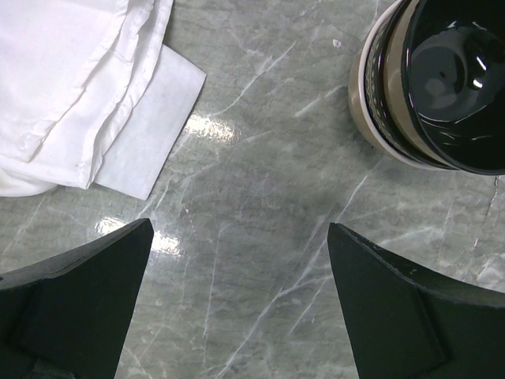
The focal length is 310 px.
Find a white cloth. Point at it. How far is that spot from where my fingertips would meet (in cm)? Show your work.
Where the fingertips would meet: at (239, 228), depth ~ 14.9 cm
White cloth: at (134, 161), depth ~ 22.6 cm
Ahead = object depth - fingertip depth = 22.6 - 14.9 = 7.7 cm
Right of the fingertips ~ -8.0 cm
Down from the fingertips ~ -4.0 cm
Straight-line distance = sqrt(ahead**2 + right**2 + down**2) = sqrt(7.7**2 + (-8.0)**2 + (-4.0)**2) = 11.8 cm
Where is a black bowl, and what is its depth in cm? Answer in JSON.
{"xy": [453, 59], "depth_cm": 18.7}
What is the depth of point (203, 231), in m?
0.250
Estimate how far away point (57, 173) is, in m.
0.200
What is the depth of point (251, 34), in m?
0.238
